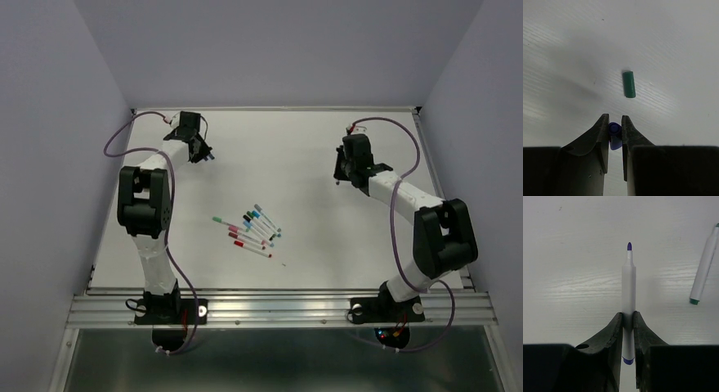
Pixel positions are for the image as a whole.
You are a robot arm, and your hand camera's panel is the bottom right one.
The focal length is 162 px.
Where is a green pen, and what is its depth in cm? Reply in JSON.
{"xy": [703, 263], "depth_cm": 21.7}
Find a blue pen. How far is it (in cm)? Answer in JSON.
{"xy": [628, 283], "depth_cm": 13.3}
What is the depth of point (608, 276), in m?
0.232
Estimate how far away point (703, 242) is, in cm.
21.8
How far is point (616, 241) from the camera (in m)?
0.229
